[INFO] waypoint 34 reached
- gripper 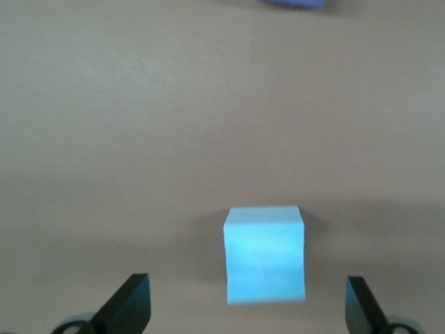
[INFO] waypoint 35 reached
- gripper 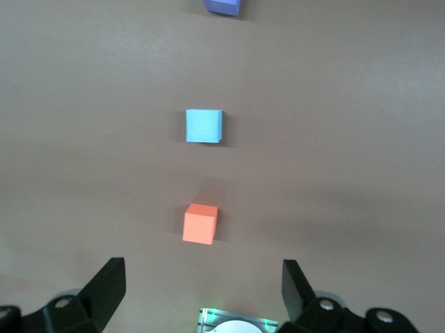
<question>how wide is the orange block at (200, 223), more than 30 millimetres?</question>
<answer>Yes</answer>
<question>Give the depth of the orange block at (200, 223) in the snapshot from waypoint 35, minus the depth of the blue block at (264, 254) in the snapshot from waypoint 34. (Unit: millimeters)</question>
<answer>305 millimetres</answer>
